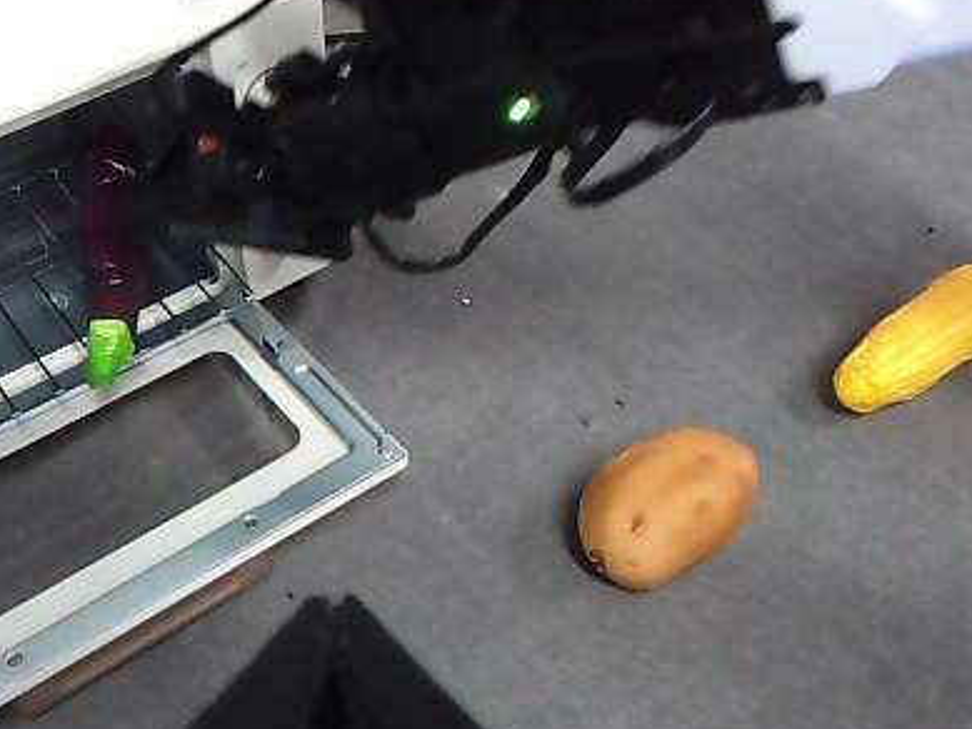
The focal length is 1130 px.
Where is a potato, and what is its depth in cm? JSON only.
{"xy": [670, 498], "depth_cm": 51.9}
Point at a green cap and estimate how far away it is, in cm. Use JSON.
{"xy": [108, 343], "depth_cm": 53.7}
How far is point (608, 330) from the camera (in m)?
0.662
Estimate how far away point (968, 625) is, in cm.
53.1
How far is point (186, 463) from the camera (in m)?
0.618
